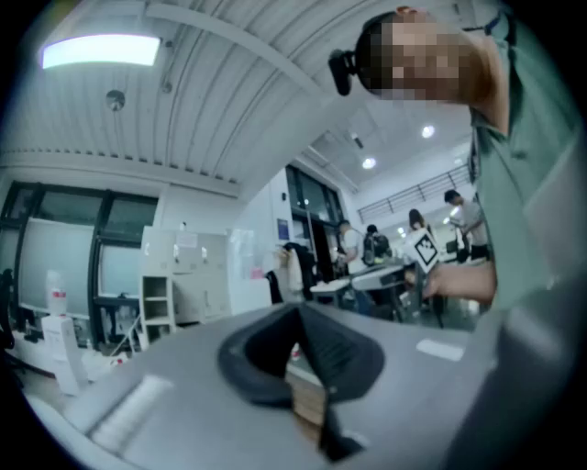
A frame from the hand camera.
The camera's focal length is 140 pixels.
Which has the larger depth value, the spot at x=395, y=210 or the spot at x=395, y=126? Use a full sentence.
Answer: Between the spot at x=395, y=126 and the spot at x=395, y=210, the one that lies farther from the camera is the spot at x=395, y=210.
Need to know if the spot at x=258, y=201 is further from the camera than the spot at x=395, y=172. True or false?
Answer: false
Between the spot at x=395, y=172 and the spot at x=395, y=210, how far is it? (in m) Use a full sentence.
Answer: A string stretched from the spot at x=395, y=210 to the spot at x=395, y=172 would measure 1.84 metres.
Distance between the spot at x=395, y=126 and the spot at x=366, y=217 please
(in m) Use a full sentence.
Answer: Going straight from the spot at x=395, y=126 to the spot at x=366, y=217 covers 4.04 metres.
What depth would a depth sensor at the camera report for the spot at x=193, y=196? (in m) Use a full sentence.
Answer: From the lens, the spot at x=193, y=196 is about 1.75 metres away.
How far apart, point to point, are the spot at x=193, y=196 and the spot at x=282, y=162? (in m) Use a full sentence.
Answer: Taking depth into account, the spot at x=193, y=196 and the spot at x=282, y=162 are 1.42 metres apart.
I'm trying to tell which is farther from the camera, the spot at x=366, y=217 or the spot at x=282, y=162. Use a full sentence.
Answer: Of the spot at x=366, y=217 and the spot at x=282, y=162, the one with the larger depth is the spot at x=366, y=217.
